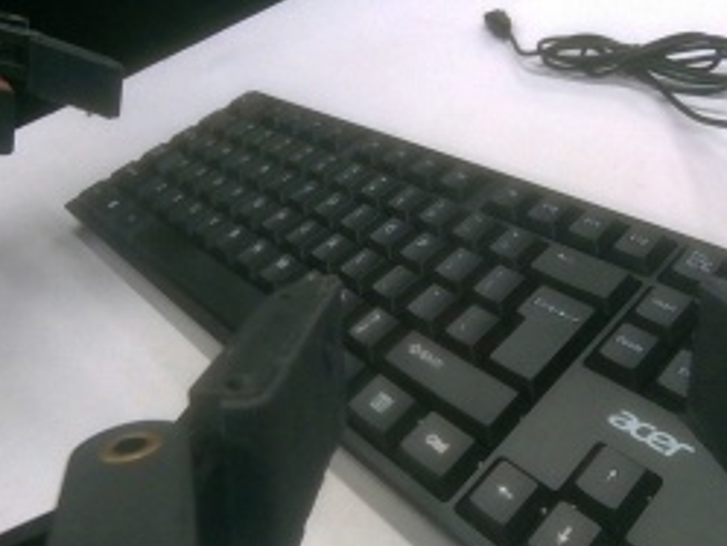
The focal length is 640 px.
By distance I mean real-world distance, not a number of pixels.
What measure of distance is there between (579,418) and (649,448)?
0.020 metres

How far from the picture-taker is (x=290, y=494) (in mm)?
75

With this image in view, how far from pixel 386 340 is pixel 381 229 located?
5.8 centimetres

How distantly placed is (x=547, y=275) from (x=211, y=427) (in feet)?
0.512

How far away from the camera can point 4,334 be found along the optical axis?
31.2 cm

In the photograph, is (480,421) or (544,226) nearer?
(480,421)

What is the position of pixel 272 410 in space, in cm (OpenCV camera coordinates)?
(-0.9, 1.5, 7.0)

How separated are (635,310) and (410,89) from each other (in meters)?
0.250

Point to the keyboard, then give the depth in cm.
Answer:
(486, 322), 19.9 cm

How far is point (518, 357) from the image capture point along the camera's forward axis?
18.5cm

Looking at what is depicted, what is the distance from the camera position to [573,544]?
140mm

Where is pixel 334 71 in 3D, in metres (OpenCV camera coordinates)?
(-0.018, -0.138, 0.442)

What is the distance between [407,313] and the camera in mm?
215

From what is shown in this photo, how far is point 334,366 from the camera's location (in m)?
0.092

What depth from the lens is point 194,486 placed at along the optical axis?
64mm

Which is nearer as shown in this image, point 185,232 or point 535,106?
point 185,232

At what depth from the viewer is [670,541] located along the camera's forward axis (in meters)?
0.135

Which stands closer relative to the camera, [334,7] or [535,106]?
[535,106]
